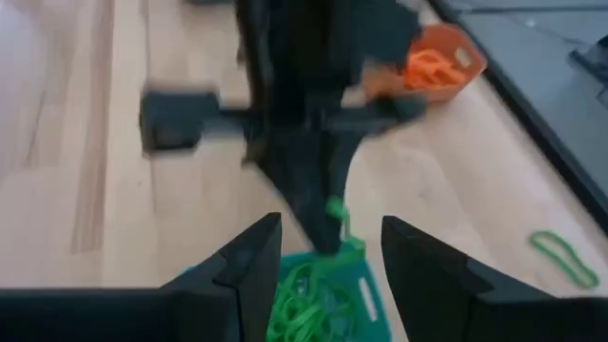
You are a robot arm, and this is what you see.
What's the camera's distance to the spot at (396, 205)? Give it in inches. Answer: 13.6 in.
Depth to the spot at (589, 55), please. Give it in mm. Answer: 2083 mm.
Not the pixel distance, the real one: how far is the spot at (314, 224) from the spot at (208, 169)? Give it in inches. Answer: 7.7 in.
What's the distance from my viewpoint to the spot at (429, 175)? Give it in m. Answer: 0.373 m.
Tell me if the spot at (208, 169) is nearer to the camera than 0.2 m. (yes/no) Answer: No.
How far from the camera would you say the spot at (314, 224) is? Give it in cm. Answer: 18.1 cm.
